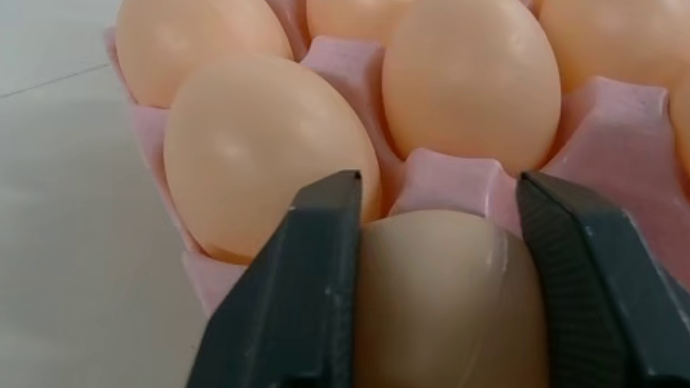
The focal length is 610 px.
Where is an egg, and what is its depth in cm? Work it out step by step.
Position in the image: (468, 66)
Edge pixels: (383, 60), (559, 86)
Size in the image = √((559 - 383)² + (86 - 60)²) = 178 px
Actual size ≈ 3.6 cm
Distance from the camera = focal length · actual size / size in the image = 610 · 3.6 / 178 = 12.3 cm
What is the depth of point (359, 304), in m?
0.079
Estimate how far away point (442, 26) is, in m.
0.121
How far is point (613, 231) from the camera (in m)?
0.073
